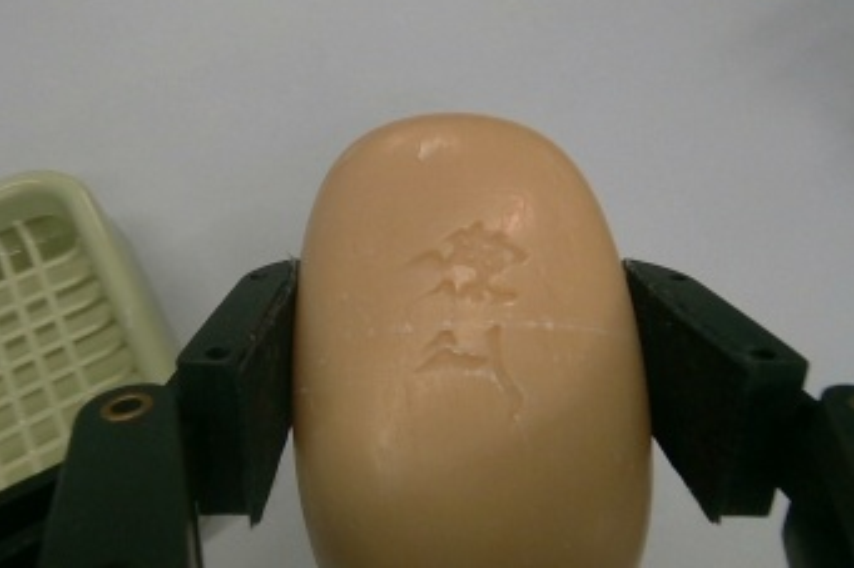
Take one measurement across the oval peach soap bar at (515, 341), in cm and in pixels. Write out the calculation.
True size ≈ 5.1 cm
Edges: (296, 341), (637, 341)
Apparent size = 637 − 296 = 341 px
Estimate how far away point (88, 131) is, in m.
0.226
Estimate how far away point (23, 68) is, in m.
0.241
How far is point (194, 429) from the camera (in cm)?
6.7
